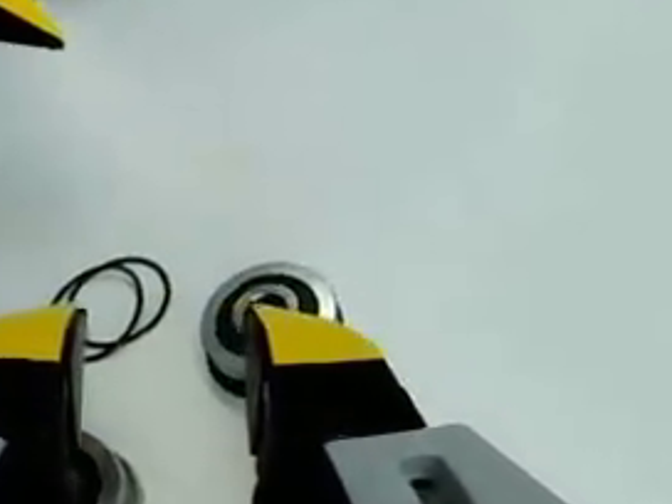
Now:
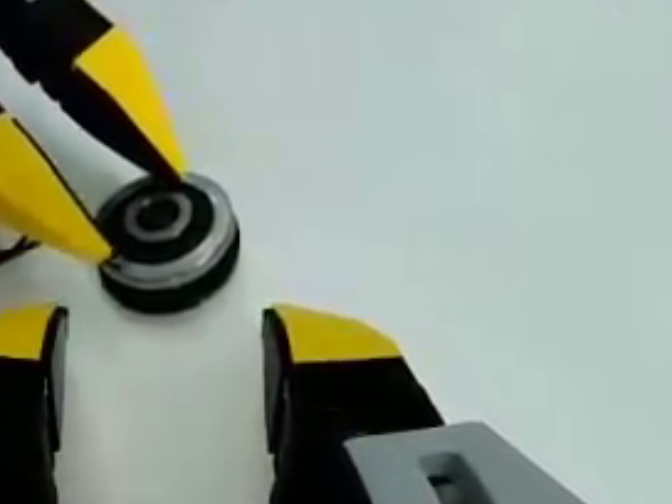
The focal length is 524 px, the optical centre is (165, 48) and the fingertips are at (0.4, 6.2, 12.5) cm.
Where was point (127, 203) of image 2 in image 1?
[235, 298]
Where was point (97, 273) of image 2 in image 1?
[205, 362]
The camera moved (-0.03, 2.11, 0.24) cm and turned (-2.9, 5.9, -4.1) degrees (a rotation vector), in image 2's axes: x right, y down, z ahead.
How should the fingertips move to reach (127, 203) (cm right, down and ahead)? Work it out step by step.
In image 1: (235, 298)
Lens distortion: too large to triangulate
Estimated depth ≈ 14.9 cm
Right of the camera ≈ -1.1 cm
Down from the camera ≈ 4.6 cm
From the fingertips = (right, down, depth) - fingertips = (-1.1, 4.6, 14.9) - (0.4, 6.2, 12.5) = (-1.5, -1.6, 2.4) cm
Between the fingers? no
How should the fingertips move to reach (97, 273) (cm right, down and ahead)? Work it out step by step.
In image 1: (205, 362)
Lens distortion: too large to triangulate
Estimated depth ≈ 14.1 cm
Right of the camera ≈ -2.0 cm
Down from the camera ≈ 6.5 cm
From the fingertips = (right, down, depth) - fingertips = (-2.0, 6.5, 14.1) - (0.4, 6.2, 12.5) = (-2.4, 0.3, 1.6) cm
Between the fingers? no
